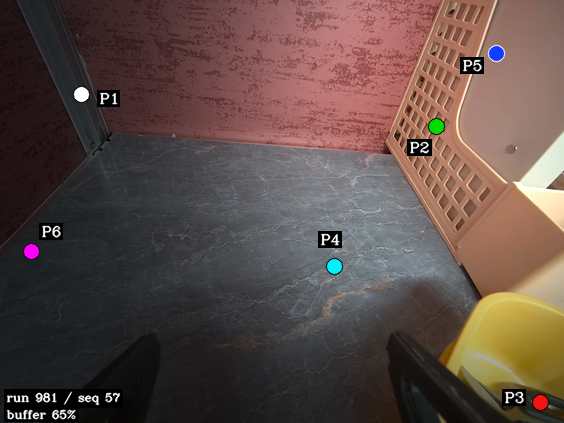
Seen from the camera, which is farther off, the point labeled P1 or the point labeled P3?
The point labeled P1.
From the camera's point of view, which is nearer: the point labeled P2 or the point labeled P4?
The point labeled P4.
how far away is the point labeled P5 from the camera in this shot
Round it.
0.25 m.
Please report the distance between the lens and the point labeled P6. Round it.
0.22 m.
